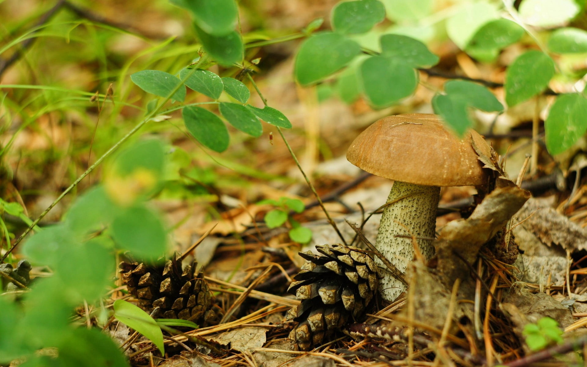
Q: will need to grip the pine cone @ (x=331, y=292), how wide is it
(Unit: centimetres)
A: 3
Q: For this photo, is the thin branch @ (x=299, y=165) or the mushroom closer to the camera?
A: mushroom
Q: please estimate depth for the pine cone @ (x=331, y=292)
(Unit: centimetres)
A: 20
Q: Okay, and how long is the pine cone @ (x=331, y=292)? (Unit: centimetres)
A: 5
